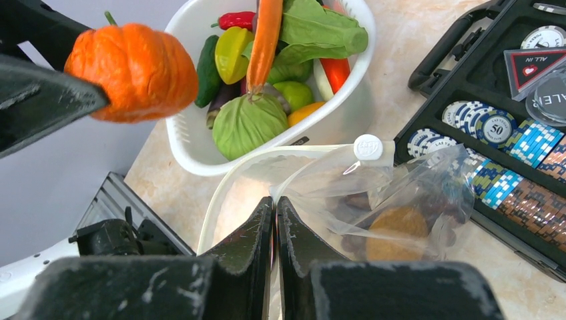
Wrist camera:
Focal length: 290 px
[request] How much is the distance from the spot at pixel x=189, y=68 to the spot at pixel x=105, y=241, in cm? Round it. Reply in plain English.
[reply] About 34 centimeters.
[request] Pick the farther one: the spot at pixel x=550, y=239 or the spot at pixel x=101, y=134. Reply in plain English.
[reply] The spot at pixel x=101, y=134 lies farther out.
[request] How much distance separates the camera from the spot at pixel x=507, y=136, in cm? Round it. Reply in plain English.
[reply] It's roughly 30 centimeters from the lens.
